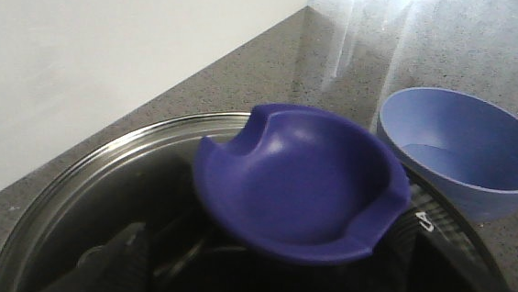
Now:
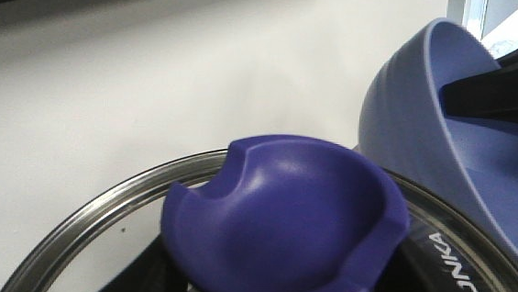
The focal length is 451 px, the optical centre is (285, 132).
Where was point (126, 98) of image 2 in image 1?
out of view
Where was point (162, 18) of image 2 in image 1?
out of view
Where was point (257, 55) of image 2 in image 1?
out of view
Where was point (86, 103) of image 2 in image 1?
out of view
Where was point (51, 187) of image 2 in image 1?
out of view
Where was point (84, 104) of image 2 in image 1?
out of view
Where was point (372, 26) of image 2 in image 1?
out of view
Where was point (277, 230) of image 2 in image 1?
moved
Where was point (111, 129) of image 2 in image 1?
out of view
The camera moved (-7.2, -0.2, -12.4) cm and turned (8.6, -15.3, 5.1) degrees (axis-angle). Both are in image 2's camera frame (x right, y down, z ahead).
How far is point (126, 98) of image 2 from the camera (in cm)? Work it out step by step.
In image 1: out of view, so can't triangulate
Depth by eye: about 33.0 cm
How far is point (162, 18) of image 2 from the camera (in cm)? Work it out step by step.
In image 1: out of view, so can't triangulate
Depth by eye: about 33.7 cm
